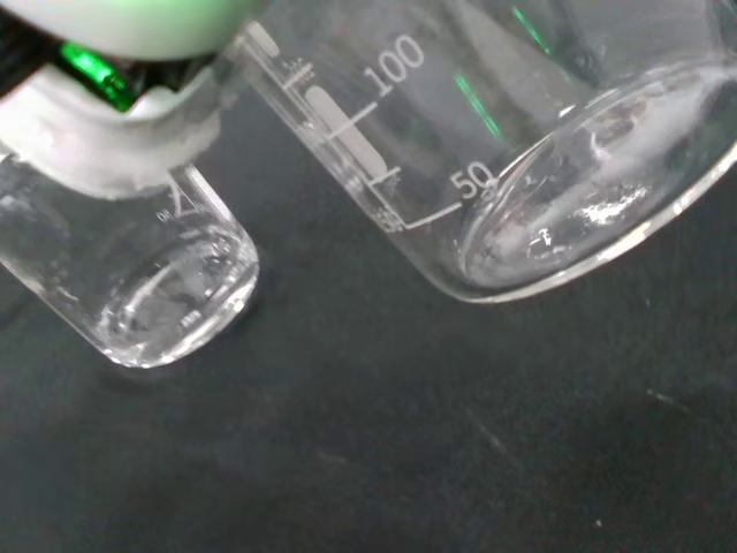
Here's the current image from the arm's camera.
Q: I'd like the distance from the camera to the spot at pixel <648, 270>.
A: 16.8 cm
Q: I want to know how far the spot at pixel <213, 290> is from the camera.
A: 22.8 cm
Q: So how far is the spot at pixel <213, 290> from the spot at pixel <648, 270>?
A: 13.2 cm
